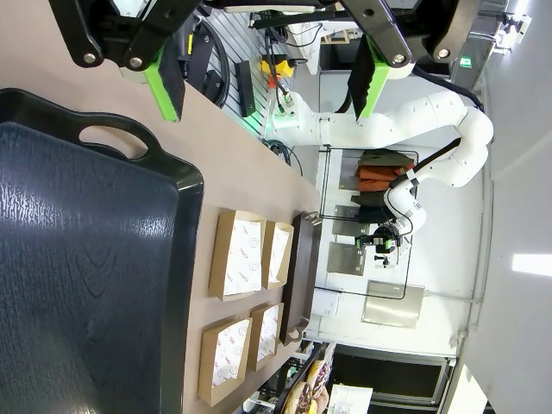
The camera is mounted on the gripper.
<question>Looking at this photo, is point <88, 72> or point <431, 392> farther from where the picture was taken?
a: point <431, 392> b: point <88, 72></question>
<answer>a</answer>
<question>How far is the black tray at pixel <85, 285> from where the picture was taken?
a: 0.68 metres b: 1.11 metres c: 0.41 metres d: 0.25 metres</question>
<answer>d</answer>
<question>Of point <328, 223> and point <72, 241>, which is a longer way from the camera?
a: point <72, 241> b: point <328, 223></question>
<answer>b</answer>
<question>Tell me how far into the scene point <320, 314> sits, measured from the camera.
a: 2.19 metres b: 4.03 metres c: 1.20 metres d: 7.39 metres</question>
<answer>b</answer>
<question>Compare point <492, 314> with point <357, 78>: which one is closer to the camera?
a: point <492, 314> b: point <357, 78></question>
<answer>b</answer>
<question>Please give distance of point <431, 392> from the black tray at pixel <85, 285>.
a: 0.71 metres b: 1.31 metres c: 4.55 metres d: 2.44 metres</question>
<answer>c</answer>
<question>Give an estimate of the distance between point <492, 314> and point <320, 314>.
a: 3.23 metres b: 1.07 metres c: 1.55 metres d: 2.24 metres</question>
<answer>d</answer>
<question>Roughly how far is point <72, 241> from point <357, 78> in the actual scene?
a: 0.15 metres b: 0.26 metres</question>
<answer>b</answer>
